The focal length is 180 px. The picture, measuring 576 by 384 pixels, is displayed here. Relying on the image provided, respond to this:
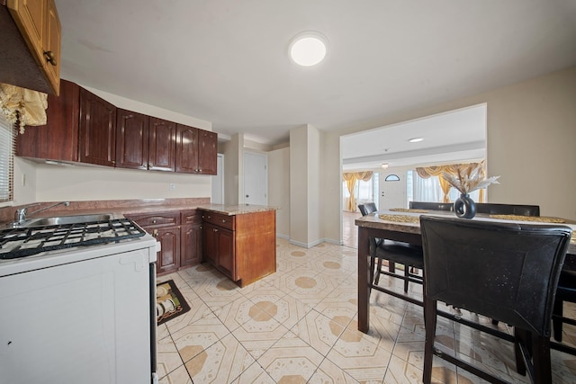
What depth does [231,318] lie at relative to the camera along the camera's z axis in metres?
1.54

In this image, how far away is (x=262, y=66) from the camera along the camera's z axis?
1851 mm

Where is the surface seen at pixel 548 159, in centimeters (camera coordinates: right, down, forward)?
(284, -35, 194)

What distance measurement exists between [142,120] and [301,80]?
2.13 m

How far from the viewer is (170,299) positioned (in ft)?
5.90

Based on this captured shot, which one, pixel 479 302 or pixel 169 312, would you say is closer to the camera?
pixel 479 302

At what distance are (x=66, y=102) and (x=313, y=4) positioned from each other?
227cm

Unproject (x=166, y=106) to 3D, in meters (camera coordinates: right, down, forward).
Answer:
(-1.83, -1.28, 2.68)

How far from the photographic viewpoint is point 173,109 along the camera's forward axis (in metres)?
2.76

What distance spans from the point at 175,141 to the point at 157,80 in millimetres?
812

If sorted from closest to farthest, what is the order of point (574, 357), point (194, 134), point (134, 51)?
point (574, 357) → point (134, 51) → point (194, 134)

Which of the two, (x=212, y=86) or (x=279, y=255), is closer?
(x=212, y=86)

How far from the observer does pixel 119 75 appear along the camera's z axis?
1.97 meters

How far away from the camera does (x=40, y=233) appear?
95 cm

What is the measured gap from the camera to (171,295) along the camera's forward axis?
1.87 meters

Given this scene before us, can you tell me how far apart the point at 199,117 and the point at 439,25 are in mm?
3182

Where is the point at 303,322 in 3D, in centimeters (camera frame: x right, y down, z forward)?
(13, 110, 150)

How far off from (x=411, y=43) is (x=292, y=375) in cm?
266

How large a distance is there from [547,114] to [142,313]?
393 centimetres

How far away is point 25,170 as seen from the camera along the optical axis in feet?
5.45

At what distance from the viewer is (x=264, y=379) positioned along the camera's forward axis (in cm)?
105

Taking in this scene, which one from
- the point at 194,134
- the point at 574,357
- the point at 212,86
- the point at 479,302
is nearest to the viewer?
the point at 479,302

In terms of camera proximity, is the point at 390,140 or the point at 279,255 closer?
the point at 279,255
